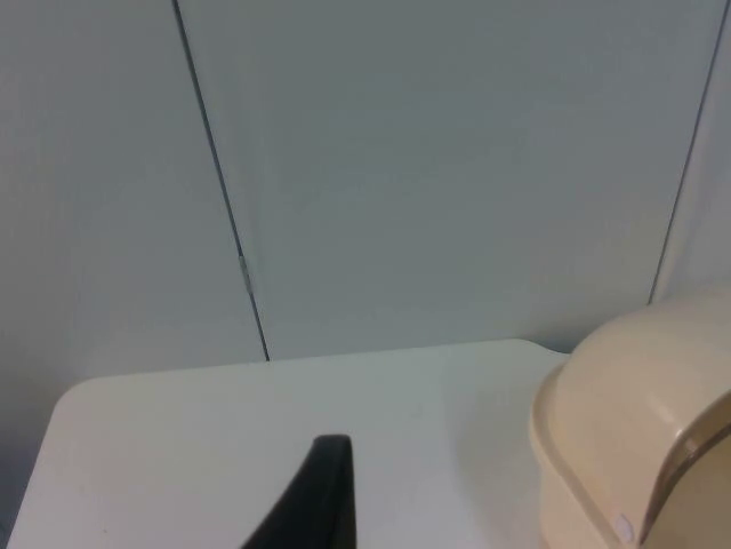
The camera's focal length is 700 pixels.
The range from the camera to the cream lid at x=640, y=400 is 40.5 centimeters.
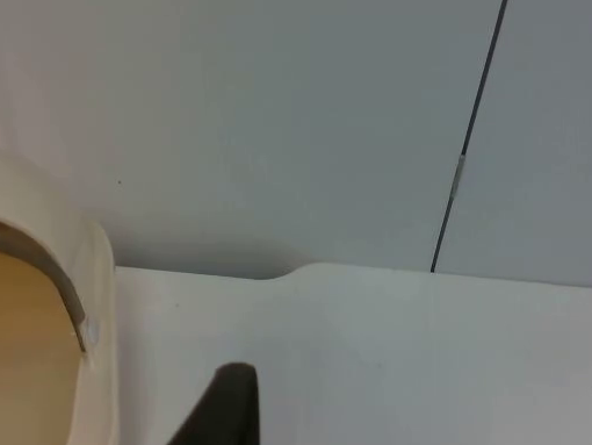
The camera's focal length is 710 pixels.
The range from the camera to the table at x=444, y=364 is 61.0 centimeters.
